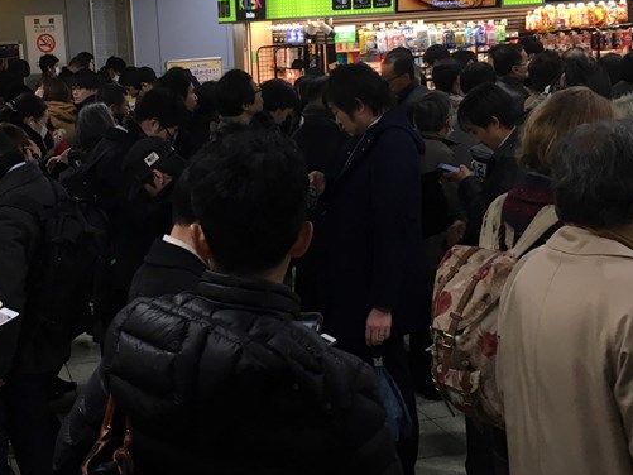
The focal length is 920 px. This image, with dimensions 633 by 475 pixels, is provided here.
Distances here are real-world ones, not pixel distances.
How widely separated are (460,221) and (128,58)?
1398 centimetres

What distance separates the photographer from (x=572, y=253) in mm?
2106

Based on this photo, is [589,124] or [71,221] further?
[71,221]

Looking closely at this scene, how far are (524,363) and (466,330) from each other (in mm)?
679

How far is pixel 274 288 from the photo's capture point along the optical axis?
1.65 meters

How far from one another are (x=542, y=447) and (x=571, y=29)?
1114cm

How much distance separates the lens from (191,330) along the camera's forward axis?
1.55 metres

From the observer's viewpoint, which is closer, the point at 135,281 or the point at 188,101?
the point at 135,281

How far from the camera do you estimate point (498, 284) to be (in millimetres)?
2860

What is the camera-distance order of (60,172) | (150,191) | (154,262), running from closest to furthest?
(154,262)
(150,191)
(60,172)

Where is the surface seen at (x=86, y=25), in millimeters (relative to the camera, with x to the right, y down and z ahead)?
(-4281, -3938, 16974)

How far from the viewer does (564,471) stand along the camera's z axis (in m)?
2.09

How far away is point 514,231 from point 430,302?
1016mm

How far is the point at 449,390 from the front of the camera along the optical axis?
9.59 feet

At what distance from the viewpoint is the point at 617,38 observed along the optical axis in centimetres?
1250

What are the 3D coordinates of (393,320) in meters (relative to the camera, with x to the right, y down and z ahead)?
(0.31, 0.34, 3.80)

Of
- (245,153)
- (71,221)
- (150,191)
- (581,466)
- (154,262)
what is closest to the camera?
(245,153)

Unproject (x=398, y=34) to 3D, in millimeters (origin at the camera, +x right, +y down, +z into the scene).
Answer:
(1011, -2539, 11860)

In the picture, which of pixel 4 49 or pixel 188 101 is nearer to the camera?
pixel 188 101

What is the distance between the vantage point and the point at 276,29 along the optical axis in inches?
483

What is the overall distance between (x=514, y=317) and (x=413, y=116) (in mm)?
2992

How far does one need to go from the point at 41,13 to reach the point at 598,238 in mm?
16176

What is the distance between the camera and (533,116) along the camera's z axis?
9.61 feet
